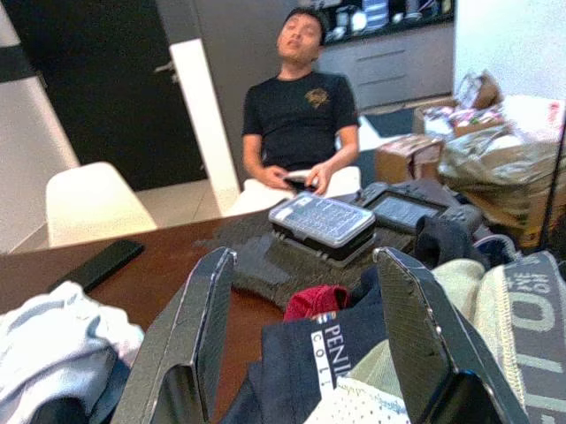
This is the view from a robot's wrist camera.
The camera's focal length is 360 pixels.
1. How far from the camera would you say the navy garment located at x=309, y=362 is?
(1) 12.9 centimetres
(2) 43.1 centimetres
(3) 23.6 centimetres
3
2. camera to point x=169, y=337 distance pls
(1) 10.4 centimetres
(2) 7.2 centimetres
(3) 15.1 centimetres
2
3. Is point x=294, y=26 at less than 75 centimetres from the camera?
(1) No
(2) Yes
1
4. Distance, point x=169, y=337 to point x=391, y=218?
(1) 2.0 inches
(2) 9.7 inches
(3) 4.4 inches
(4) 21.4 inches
4
